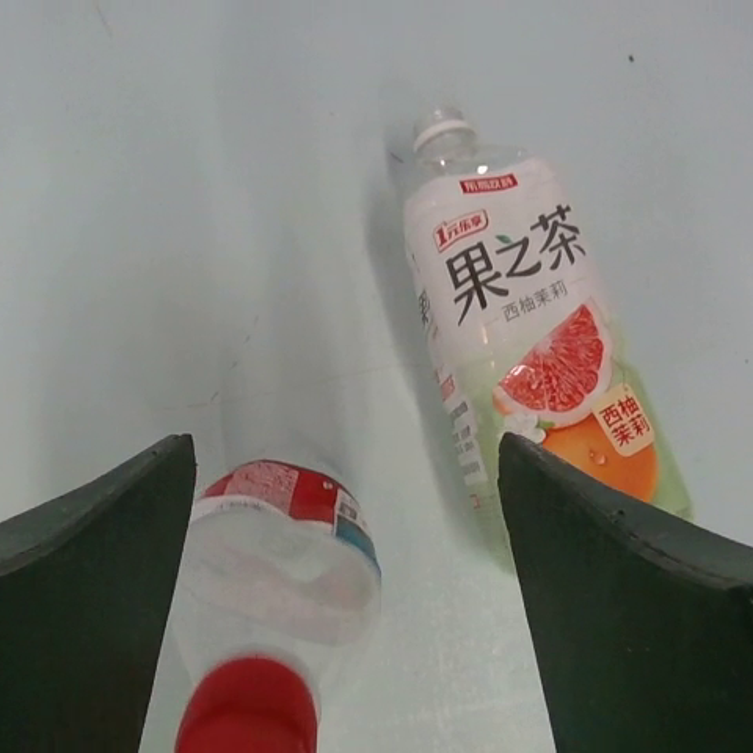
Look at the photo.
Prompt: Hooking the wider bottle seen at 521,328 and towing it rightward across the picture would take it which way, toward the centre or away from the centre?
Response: away from the centre

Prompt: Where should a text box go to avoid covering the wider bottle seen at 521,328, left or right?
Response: left

